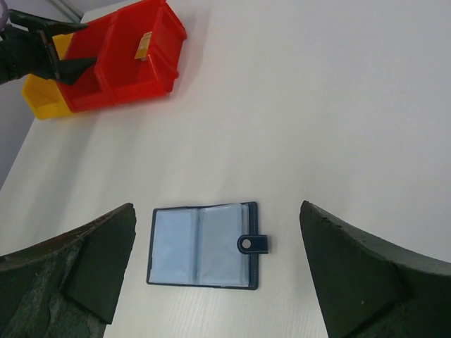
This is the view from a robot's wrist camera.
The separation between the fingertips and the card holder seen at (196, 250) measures 22.1 cm.
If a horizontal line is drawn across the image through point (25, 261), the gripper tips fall above it.
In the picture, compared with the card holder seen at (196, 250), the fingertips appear higher.
